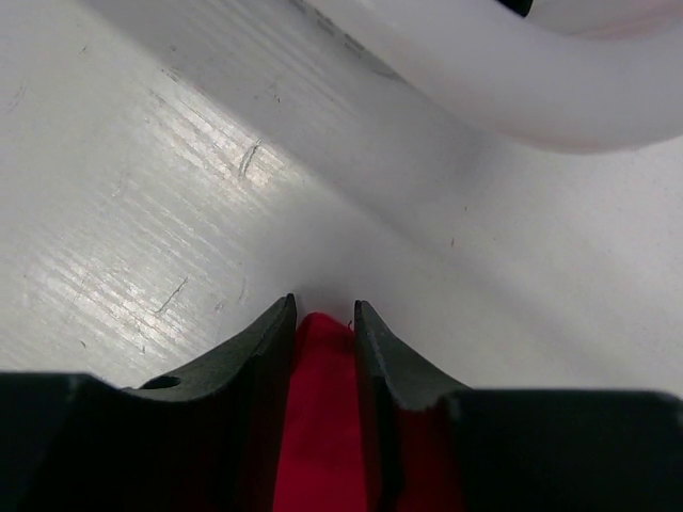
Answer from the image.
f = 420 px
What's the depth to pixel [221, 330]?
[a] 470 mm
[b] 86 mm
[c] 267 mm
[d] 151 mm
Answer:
[d] 151 mm
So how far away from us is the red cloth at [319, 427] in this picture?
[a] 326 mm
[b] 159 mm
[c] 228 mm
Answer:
[b] 159 mm
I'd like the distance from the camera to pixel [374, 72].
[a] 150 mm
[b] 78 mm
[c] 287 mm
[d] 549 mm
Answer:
[a] 150 mm
